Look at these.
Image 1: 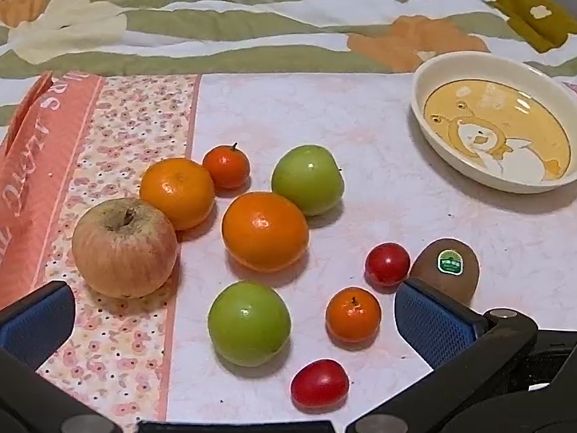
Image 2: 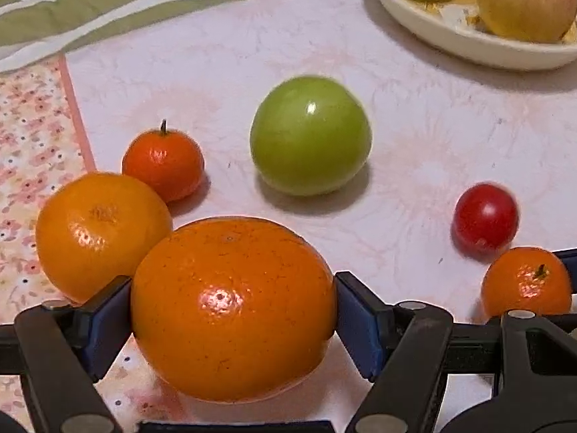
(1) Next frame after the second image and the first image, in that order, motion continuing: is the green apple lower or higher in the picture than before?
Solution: lower
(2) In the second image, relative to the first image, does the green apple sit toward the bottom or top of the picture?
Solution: top
